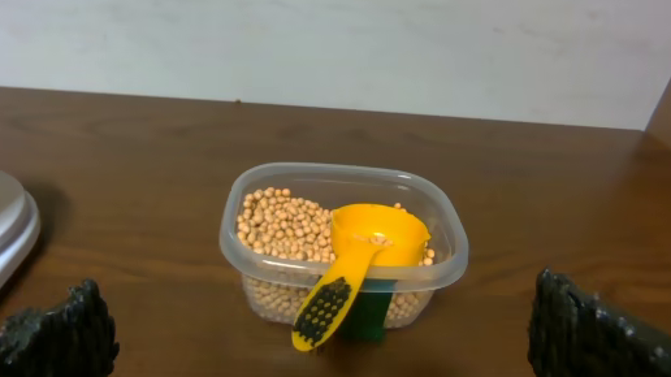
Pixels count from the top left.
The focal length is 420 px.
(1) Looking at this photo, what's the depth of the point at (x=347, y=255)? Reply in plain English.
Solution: Along the camera's viewing axis, the point at (x=347, y=255) is 9.9 in out.
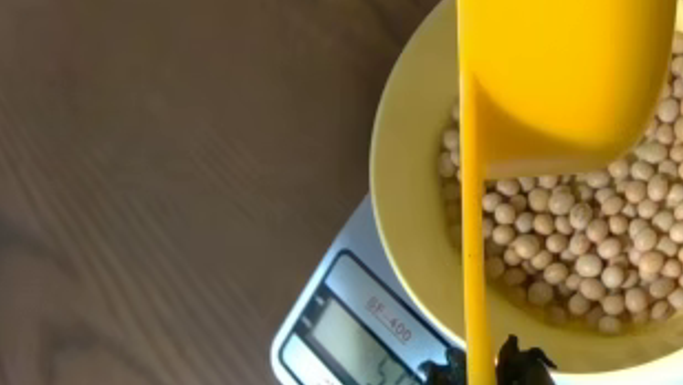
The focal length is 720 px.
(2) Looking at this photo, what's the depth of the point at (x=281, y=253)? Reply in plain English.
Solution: Along the camera's viewing axis, the point at (x=281, y=253) is 12.8 in out.
